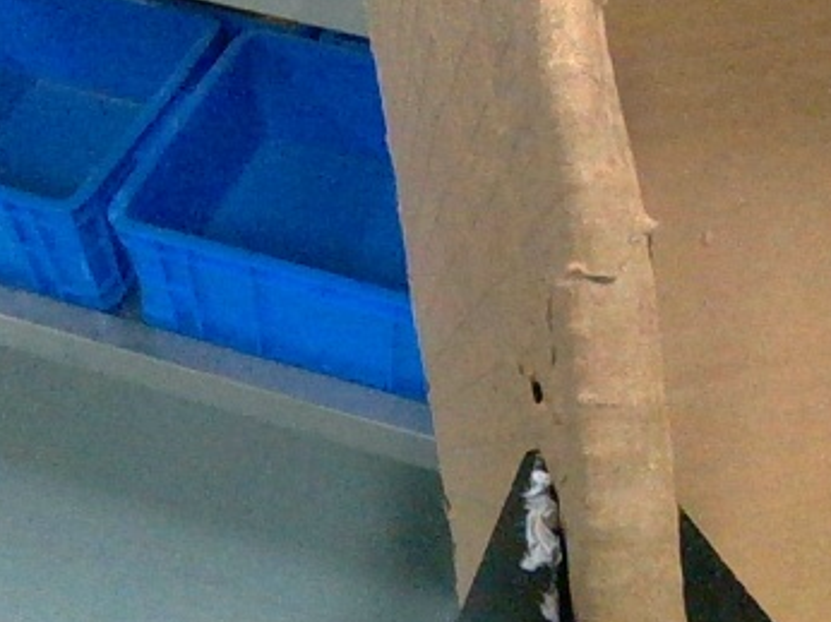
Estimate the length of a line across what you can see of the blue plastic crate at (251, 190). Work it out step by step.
Actual span ≈ 33.3 cm
Opposite edges: (230, 52), (277, 358)
Span in the image = sqrt((277 - 230)^2 + (358 - 52)^2) = 310 px
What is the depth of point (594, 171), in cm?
6.9
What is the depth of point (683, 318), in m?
0.265
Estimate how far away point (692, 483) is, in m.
0.253
